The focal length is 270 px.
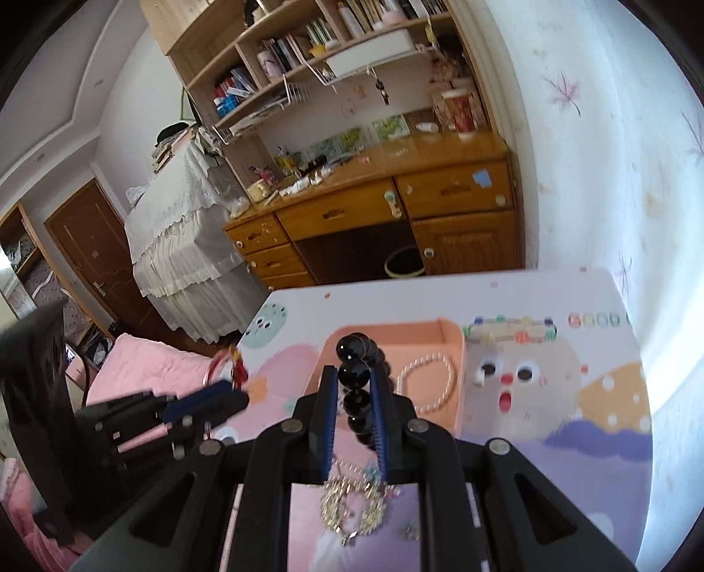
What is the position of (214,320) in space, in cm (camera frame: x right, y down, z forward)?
(-91.5, 11.6, 160.2)

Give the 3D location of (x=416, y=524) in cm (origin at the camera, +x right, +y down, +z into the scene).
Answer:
(5.9, 20.9, 18.5)

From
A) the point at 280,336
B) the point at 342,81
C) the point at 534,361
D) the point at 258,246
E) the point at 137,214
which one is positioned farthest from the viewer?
the point at 137,214

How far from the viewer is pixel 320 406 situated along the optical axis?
8.8 cm

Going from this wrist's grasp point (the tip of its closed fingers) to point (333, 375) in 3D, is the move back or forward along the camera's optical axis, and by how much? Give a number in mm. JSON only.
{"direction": "back", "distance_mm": 20}

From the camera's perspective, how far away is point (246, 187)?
1213 millimetres

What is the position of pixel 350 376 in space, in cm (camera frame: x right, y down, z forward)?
(-0.1, 3.4, 12.1)

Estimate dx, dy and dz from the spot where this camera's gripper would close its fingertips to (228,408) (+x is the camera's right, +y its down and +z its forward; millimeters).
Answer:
(-79, 29, 17)

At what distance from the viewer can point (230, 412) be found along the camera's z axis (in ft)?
0.48

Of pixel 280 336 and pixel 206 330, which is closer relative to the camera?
pixel 280 336

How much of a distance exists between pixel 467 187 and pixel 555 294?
47.9 centimetres

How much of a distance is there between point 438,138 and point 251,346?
2.988 ft

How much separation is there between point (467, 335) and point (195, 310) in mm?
1695

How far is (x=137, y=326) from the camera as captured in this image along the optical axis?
8.091 feet

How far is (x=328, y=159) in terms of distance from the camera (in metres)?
1.25

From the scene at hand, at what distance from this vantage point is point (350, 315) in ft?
1.43

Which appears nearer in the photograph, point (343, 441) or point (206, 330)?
point (343, 441)

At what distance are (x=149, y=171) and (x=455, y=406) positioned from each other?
84.84 inches

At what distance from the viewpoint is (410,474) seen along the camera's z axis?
6.5 cm

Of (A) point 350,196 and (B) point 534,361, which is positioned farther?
(A) point 350,196

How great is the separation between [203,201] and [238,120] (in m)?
0.44

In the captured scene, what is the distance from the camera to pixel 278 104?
31.98 inches

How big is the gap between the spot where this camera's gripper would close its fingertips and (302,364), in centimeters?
29.0

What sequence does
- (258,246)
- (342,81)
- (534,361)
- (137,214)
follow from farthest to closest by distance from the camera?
(137,214)
(258,246)
(342,81)
(534,361)

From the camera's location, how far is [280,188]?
1.10 meters

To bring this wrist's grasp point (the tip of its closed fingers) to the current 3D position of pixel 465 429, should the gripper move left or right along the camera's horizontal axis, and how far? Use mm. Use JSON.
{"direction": "right", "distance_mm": 114}

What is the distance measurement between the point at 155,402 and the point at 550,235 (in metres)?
0.55
